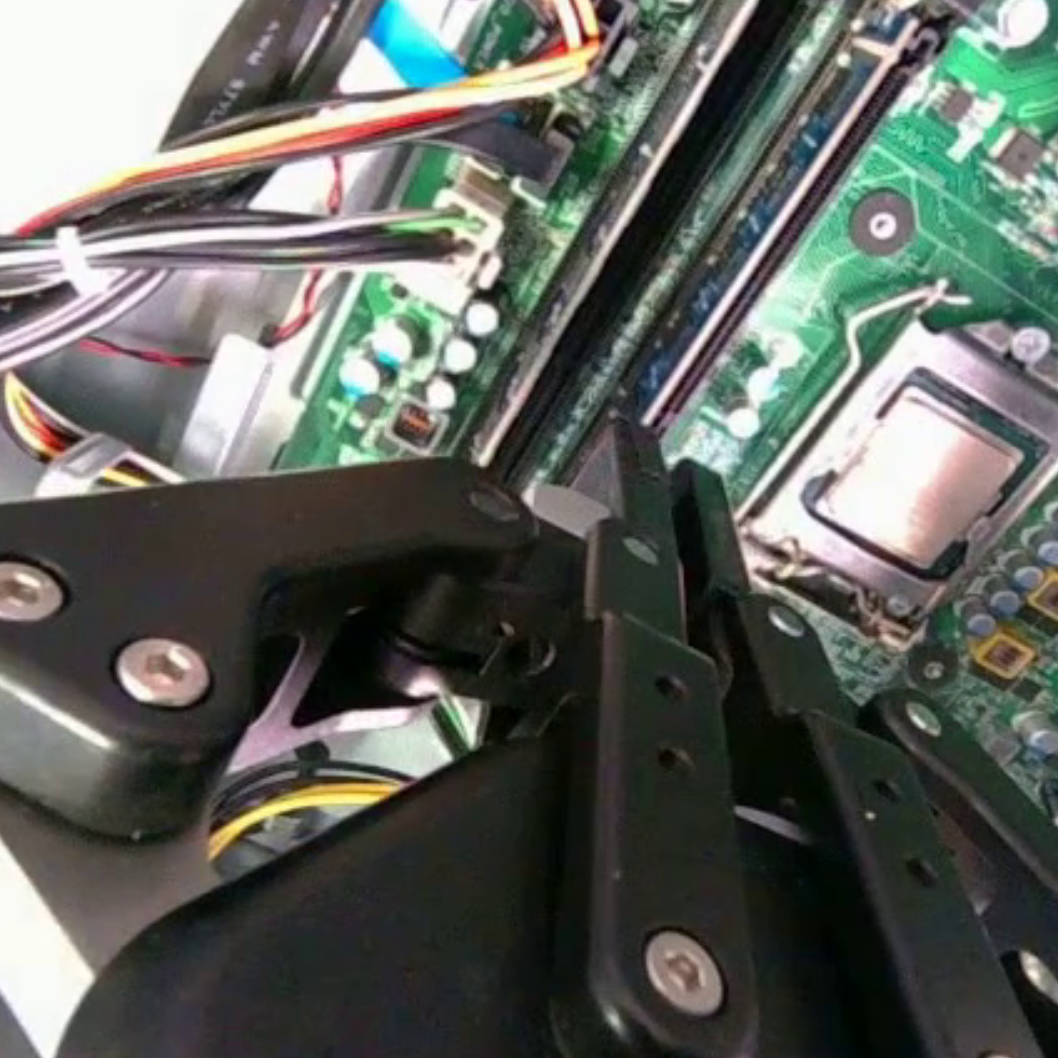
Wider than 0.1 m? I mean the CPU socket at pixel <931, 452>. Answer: no
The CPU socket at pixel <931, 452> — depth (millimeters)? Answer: 200 mm from the camera.
